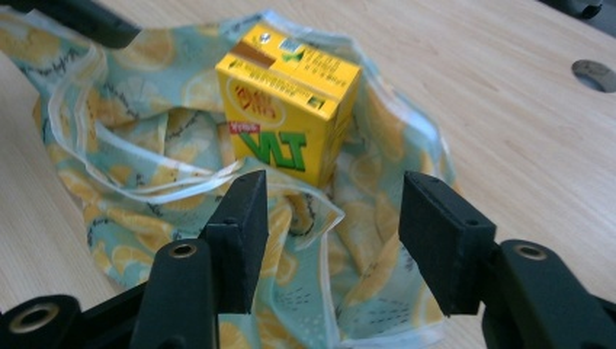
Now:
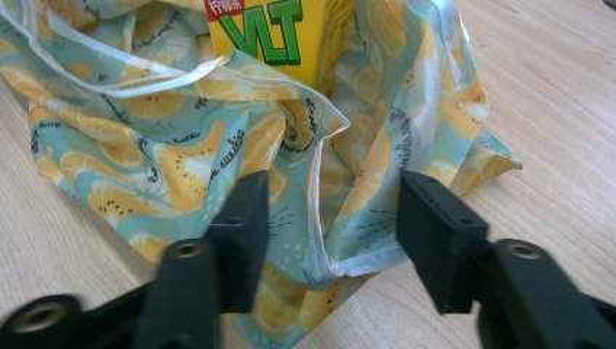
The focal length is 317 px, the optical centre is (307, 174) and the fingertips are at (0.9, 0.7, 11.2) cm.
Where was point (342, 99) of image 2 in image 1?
[341, 186]
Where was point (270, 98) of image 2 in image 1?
[278, 194]
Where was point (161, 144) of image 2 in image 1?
[190, 234]
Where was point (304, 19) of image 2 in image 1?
[308, 146]
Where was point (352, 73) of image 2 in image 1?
[350, 161]
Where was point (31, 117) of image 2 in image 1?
[85, 214]
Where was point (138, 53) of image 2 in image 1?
[169, 145]
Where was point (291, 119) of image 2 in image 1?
[293, 209]
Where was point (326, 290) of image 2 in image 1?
out of view
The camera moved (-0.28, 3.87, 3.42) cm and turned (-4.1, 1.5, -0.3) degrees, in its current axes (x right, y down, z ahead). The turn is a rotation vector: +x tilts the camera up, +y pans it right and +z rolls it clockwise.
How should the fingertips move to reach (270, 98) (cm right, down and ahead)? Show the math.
Same point in image 1: (278, 194)
Lens distortion: small
Without the rotation = (278, 194) rotated by (4.1, -1.5, 0.3) degrees = (270, 171)
Disparity in y = 171 - 98 = 73 px
Pixels from centre = 171 - 174 = -3 px
Depth = (focal length * move down - pixels from centre * move ahead) / disparity = (317 * 3.87 - (-3) * 3.42) / 73 = (1226.79 - (-10.26)) / 73 = 1237.05 / 73 = 16.9 cm
Right of the camera = (x - centre x) * depth / focal length = (270 - 307) * 16.9 / 317 = -2.0 cm
Down from the camera = (y - centre y) * depth / focal length = (98 - 174) * 16.9 / 317 = -4.1 cm
Offset = (right, down, depth) - fingertips = (-2.0, -4.1, 16.9) - (0.9, 0.7, 11.2) = (-2.9, -4.8, 5.7) cm
Between the fingers? no
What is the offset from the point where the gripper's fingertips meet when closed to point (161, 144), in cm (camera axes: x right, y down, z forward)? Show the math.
Same point in image 1: (190, 234)
Lens distortion: small
Without the rotation = (190, 234) rotated by (4.1, -1.5, 0.3) degrees = (182, 211)
Disparity in y = 211 - 144 = 67 px
Pixels from centre = 211 - 174 = 37 px
Depth = (focal length * move down - pixels from centre * move ahead) / disparity = (317 * 3.87 - 37 * 3.42) / 67 = (1226.79 - 126.54) / 67 = 1100.25 / 67 = 16.4 cm
Right of the camera = (x - centre x) * depth / focal length = (161 - 307) * 16.4 / 317 = -7.6 cm
Down from the camera = (y - centre y) * depth / focal length = (144 - 174) * 16.4 / 317 = -1.6 cm
Offset = (right, down, depth) - fingertips = (-7.6, -1.6, 16.4) - (0.9, 0.7, 11.2) = (-8.5, -2.3, 5.2) cm
Between the fingers? no
